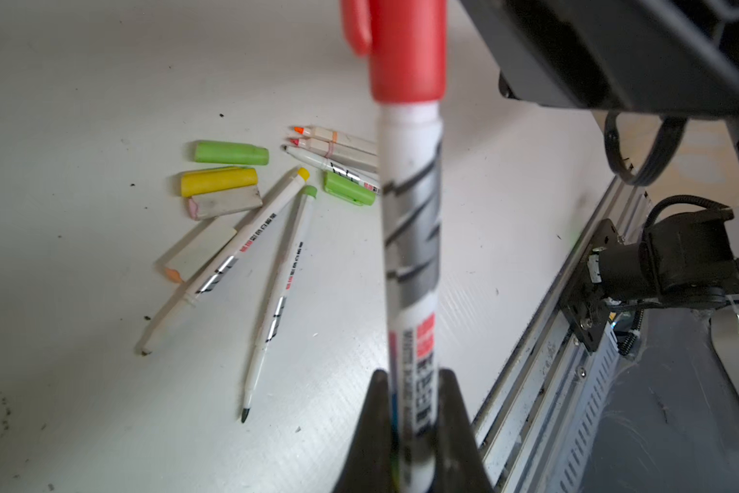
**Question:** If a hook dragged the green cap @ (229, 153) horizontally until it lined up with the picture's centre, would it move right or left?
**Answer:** Right

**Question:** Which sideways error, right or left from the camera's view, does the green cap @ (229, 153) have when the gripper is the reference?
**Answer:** Left

